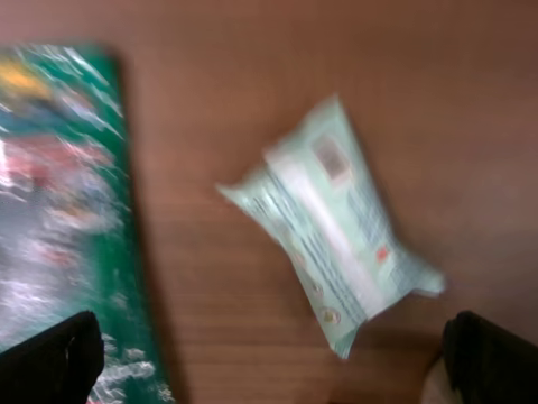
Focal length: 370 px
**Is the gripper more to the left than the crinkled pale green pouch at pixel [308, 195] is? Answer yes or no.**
Yes

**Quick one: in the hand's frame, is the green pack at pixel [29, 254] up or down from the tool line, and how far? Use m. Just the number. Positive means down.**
0.038

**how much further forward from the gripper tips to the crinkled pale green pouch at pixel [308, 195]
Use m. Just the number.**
0.096

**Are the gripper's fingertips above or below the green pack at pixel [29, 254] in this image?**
Below

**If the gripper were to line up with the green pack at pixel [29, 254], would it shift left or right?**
left

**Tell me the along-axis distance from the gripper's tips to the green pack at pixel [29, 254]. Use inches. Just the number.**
3.6

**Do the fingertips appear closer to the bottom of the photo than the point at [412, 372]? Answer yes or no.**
No

